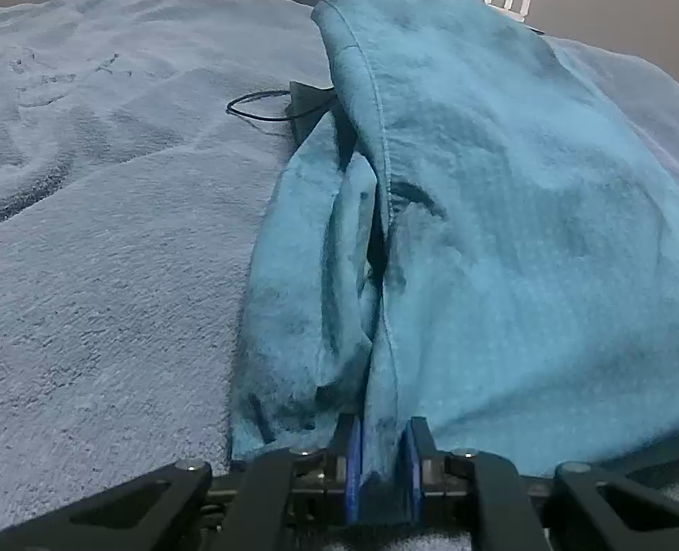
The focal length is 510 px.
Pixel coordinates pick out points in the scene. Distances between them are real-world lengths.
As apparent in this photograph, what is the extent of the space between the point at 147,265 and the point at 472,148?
0.529ft

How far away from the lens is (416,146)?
203 millimetres

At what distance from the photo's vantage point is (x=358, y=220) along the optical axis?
0.174m

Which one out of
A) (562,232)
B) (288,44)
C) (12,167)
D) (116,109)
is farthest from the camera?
(288,44)

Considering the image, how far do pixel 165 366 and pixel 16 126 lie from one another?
27.0 cm

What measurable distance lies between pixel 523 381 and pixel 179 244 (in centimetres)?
18.0

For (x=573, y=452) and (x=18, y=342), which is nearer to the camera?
(x=573, y=452)

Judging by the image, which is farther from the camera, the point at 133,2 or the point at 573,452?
the point at 133,2

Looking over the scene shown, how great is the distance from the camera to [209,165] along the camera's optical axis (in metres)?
0.314

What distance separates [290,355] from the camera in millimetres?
147

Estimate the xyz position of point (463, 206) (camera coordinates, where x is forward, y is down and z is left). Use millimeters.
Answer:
(190, -26, -46)

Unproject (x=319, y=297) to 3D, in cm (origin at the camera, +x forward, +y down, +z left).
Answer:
(15.9, 0.7, 0.6)

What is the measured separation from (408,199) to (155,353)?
0.401 ft

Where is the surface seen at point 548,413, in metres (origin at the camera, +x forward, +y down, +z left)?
(0.148, 0.043, -0.065)

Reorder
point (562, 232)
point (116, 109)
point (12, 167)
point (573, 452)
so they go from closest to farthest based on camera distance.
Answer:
1. point (573, 452)
2. point (562, 232)
3. point (12, 167)
4. point (116, 109)

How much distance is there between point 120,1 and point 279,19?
0.279 m

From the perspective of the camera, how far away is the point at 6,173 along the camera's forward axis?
0.283 meters

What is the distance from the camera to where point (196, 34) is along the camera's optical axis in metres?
0.622

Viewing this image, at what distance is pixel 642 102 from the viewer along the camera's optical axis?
654mm

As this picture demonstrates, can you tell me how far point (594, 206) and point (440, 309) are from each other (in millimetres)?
95

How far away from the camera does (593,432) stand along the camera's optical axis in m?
0.147

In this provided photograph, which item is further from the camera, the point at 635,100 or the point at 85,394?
the point at 635,100

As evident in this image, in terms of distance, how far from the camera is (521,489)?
3.28 inches
